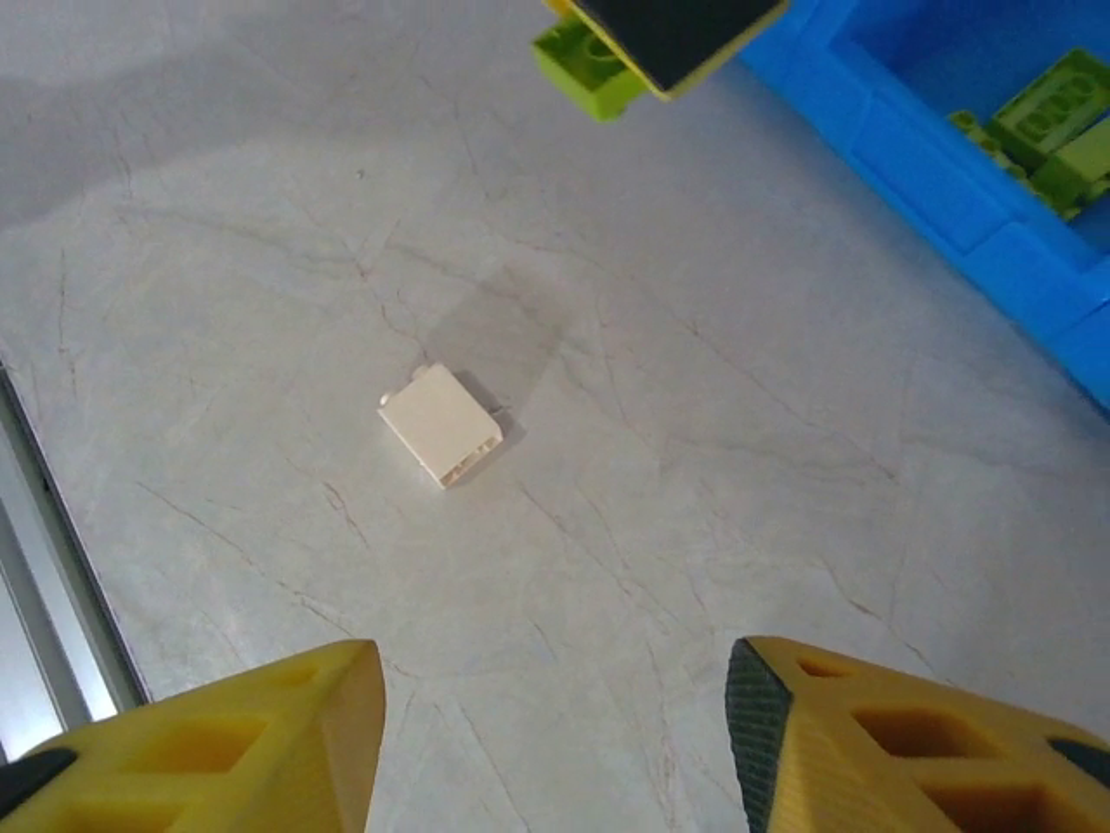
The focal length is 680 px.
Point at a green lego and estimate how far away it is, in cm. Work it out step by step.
Location: (576, 61)
Edge pixels: (546, 31), (625, 109)
Span in the image = √((625 − 546)² + (109 − 31)²) = 111 px
Physical span ≈ 2.8 cm
Depth = focal length × physical span ÷ span in the image = 680 × 2.8 ÷ 111 = 17.2 cm
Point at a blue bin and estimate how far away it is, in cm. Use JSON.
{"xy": [876, 70], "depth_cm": 26.3}
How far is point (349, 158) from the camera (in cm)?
32.5
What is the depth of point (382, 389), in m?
0.285
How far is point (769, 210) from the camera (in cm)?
31.0
